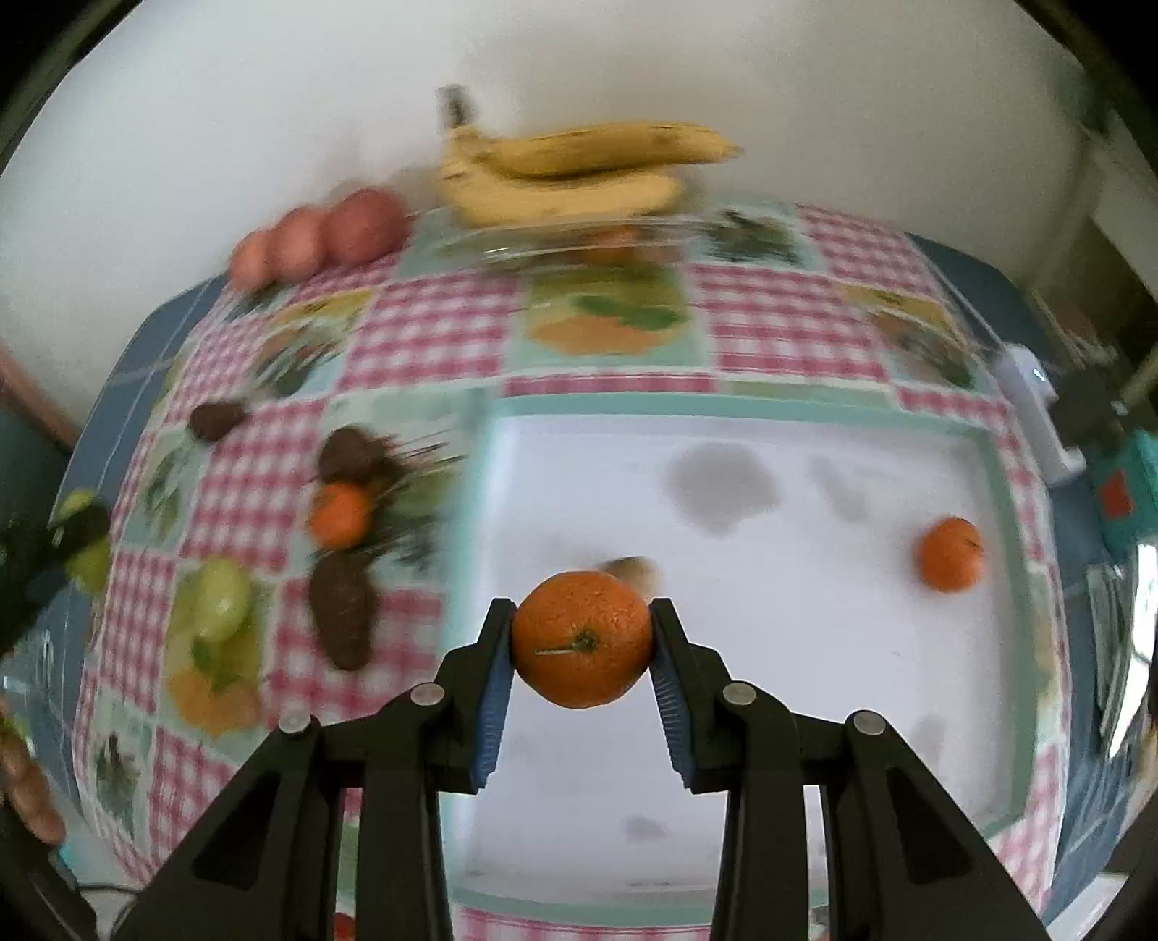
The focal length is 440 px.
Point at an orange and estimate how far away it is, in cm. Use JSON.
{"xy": [580, 632], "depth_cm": 9.9}
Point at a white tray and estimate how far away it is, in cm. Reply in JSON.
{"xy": [778, 530], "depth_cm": 19.9}
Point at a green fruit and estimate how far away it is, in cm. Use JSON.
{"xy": [223, 602], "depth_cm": 17.9}
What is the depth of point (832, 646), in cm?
17.3
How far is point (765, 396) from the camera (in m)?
0.228
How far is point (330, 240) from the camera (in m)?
0.311
